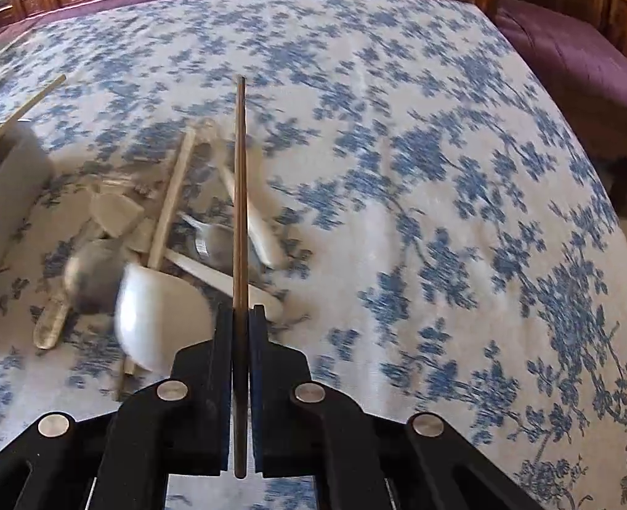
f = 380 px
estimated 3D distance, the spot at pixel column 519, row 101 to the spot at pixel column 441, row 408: 0.34 m
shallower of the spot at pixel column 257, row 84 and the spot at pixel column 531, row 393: The spot at pixel column 531, row 393
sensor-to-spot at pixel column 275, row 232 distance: 0.25 m
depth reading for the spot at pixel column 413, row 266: 0.24 m
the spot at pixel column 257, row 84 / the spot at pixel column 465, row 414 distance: 0.34 m
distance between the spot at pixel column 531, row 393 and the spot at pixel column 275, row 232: 0.20 m
